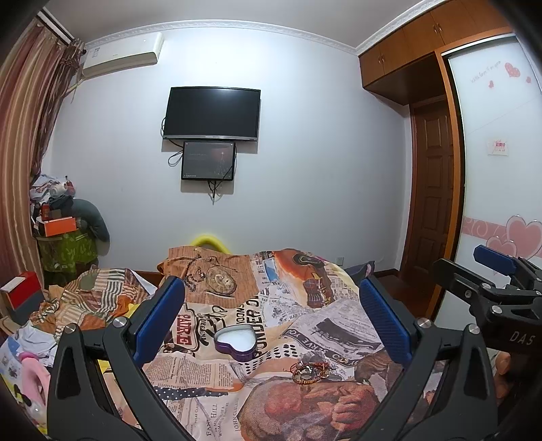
Range to pixel 243,60, in cm? Answer: It's about 141cm away.
Determine the distance from pixel 271,232 to pixel 260,119. Measure in cm. Answer: 92cm or so.
Tell me the distance from the viewpoint to pixel 182,211. Measure in cm. Answer: It's 151cm away.
Looking at this photo, what's the depth of pixel 271,232, in cm? Answer: That's 170cm.
Pixel 347,129 is less than 70cm from camera, true? (Y/N) Answer: N
